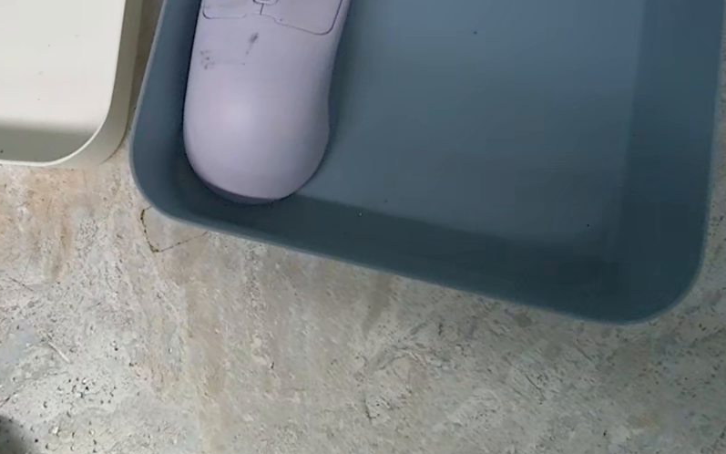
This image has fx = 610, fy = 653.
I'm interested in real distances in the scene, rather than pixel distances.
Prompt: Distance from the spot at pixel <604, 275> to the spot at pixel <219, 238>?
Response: 14.3cm

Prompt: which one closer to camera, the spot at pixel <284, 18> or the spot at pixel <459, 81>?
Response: The spot at pixel <284, 18>

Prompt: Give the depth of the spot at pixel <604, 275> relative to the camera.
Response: 26.4cm

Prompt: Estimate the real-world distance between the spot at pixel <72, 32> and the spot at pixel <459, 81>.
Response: 17.2cm

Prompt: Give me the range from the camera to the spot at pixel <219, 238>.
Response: 25.4cm

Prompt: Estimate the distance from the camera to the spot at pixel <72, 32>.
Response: 25.8cm

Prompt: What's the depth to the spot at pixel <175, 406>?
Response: 24.5cm

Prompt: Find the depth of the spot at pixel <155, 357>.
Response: 24.6cm

